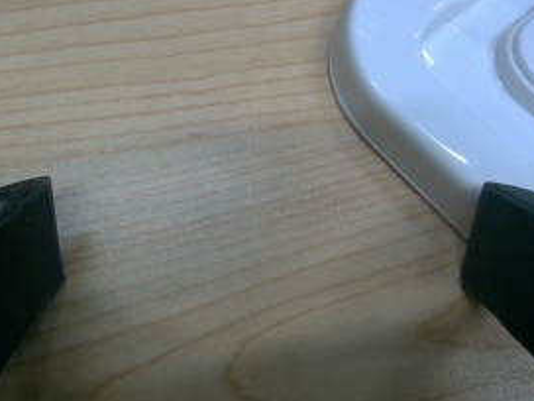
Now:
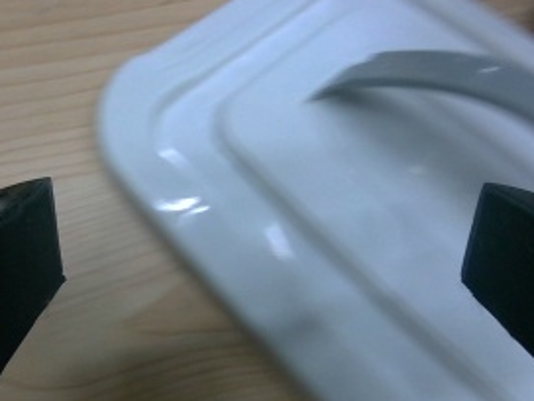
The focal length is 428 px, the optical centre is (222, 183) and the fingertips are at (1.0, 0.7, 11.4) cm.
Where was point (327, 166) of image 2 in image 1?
out of view
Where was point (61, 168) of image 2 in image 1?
[290, 113]
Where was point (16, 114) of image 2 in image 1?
[220, 44]
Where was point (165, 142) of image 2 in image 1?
[442, 83]
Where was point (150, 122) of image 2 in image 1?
[416, 59]
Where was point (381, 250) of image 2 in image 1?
out of view
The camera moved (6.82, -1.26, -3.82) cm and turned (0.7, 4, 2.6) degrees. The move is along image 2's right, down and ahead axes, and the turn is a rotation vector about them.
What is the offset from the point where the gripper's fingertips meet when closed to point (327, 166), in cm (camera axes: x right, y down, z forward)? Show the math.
Same point in image 1: out of view, so can't triangulate
Depth ≈ 15.3 cm
Right of the camera = (x - centre x) * depth / focal length = (327 - 222) * 15.3 / 428 = 3.8 cm
Down from the camera = (y - centre y) * depth / focal length = (166 - 183) * 15.3 / 428 = -0.6 cm
Offset = (right, down, depth) - fingertips = (3.8, -0.6, 15.3) - (1.0, 0.7, 11.4) = (2.8, -1.3, 3.9) cm
Between the fingers? no
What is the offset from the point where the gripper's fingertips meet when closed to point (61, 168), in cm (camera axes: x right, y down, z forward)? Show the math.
Same point in image 1: (290, 113)
Lens distortion: small
Corrected for the turn = (290, 113) rotated by (-0.7, -4, -2.6) degrees = (256, 117)
Shift in x = 256 - 61 = 195 px
Pixels from centre = 256 - 222 = 34 px
Depth = (focal length * move right - pixels from centre * move ahead) / shift = (428 * 6.82 - 34 * (-3.82)) / 195 = (2918.96 - (-129.88)) / 195 = 3048.84 / 195 = 15.6 cm
Right of the camera = (x - centre x) * depth / focal length = (61 - 222) * 15.6 / 428 = -5.9 cm
Down from the camera = (y - centre y) * depth / focal length = (168 - 183) * 15.6 / 428 = -0.5 cm
Offset = (right, down, depth) - fingertips = (-5.9, -0.5, 15.6) - (1.0, 0.7, 11.4) = (-6.9, -1.2, 4.2) cm
Between the fingers? no
